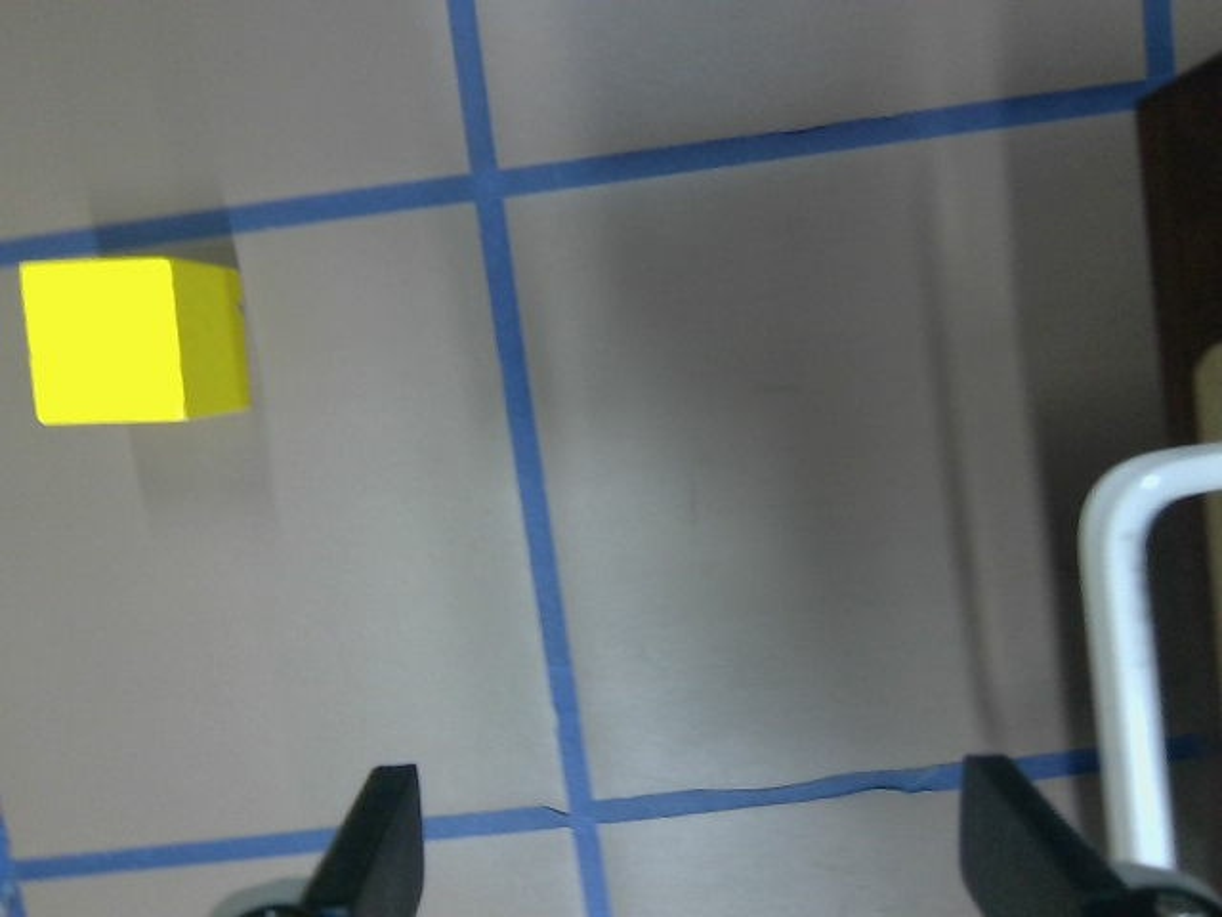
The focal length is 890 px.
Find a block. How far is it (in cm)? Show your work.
Location: (138, 339)
Endpoints: (129, 259), (140, 423)
Size in pixels = √((140 - 129)² + (423 - 259)²) = 164 px
Physical size ≈ 5.2 cm
Distance = focal length × physical size / size in pixels = 890 × 5.2 / 164 = 28.2 cm
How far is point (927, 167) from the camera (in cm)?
32.0
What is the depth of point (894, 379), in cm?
33.3
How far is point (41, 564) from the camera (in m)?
0.357
